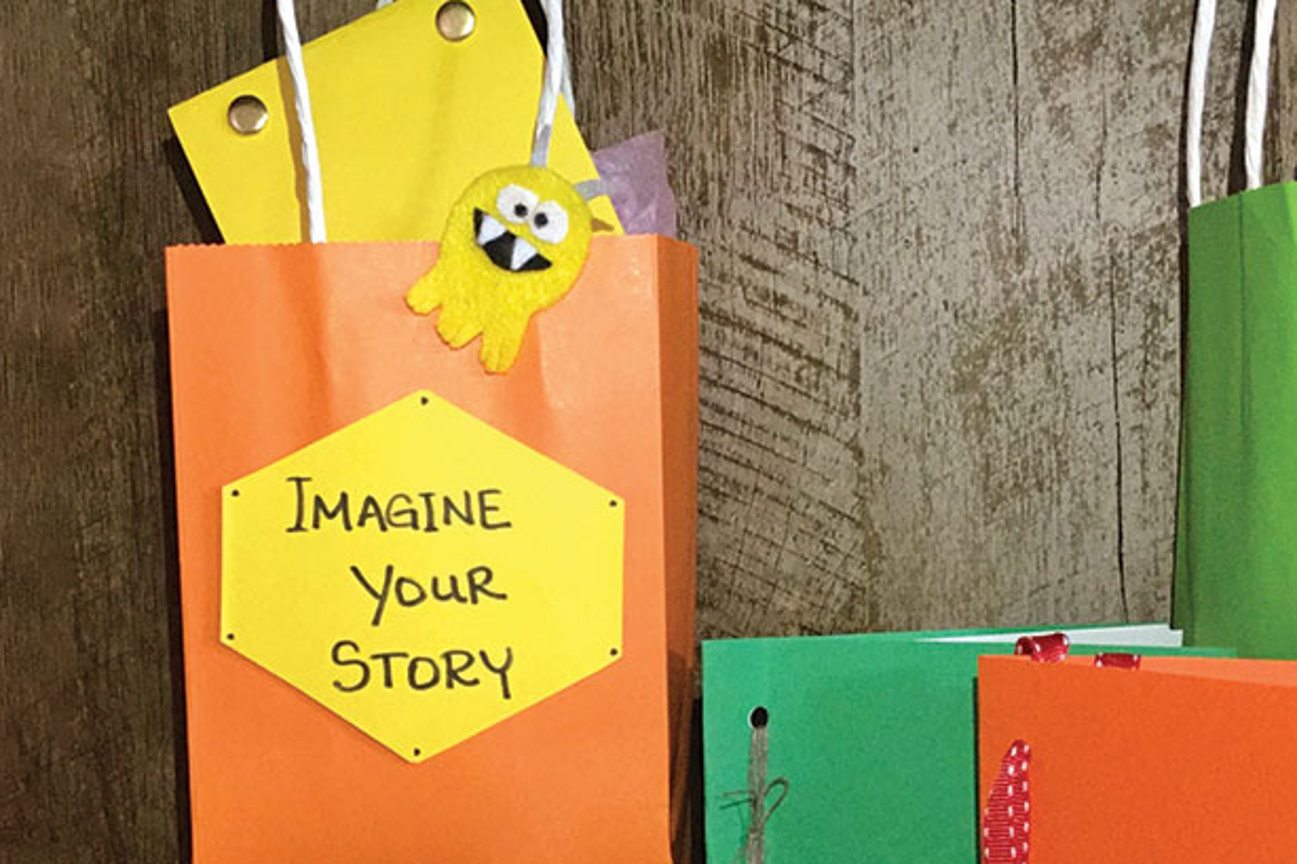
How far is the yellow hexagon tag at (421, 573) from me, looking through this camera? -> 0.752m
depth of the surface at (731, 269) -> 0.839m
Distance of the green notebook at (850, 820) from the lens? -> 0.745m
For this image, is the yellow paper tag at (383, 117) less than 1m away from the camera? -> yep
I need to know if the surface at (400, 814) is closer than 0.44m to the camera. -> nope
